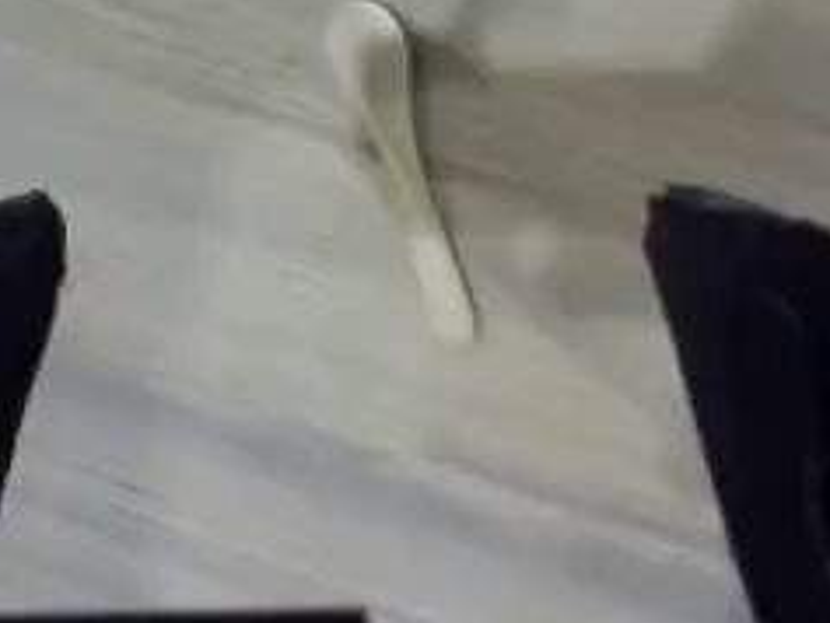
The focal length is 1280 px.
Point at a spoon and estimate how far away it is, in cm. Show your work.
Location: (369, 43)
Edge pixels: (352, 0), (466, 342)
Apparent size = √((466 − 352)² + (342 − 0)²) = 360 px
Actual size ≈ 11.2 cm
Distance = focal length × actual size ÷ apparent size = 1280 × 11.2 ÷ 360 = 39.8 cm
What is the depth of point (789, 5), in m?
0.366
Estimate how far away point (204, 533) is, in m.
0.437
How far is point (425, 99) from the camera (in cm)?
39.2
